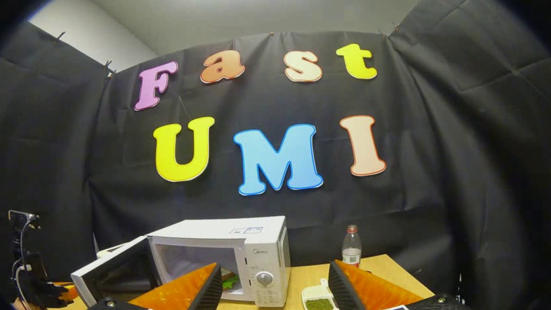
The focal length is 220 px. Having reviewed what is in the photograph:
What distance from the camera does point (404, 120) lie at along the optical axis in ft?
2.84

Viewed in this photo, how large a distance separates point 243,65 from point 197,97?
0.30m

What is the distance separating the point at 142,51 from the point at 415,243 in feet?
10.04

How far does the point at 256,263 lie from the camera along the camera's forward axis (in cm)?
44.1

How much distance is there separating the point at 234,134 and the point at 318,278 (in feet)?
2.42

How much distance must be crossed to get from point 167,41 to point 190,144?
212.4cm

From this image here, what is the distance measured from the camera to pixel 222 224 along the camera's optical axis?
0.69 meters

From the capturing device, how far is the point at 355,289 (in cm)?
9.2

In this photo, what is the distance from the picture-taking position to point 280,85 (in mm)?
961

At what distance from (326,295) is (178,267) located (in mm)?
499

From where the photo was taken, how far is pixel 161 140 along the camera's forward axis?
2.982 feet

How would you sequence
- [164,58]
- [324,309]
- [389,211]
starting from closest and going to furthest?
1. [324,309]
2. [389,211]
3. [164,58]

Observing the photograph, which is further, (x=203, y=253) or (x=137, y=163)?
(x=137, y=163)

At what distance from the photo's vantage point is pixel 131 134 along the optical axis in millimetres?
924

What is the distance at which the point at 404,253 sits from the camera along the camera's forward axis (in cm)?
71.0

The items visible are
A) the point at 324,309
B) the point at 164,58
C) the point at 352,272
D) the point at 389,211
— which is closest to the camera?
the point at 352,272

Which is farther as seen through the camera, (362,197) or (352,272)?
(362,197)

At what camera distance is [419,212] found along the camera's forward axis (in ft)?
2.44

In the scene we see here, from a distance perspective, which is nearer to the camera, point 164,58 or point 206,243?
point 206,243

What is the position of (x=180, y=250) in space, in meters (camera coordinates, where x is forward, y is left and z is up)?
(0.615, 0.337, -0.375)

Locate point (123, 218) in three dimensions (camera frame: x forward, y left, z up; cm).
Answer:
(81.9, 77.4, -34.1)

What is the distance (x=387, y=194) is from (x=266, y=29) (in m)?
2.27

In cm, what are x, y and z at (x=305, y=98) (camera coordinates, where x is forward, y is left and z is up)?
(93.6, -13.9, 29.7)
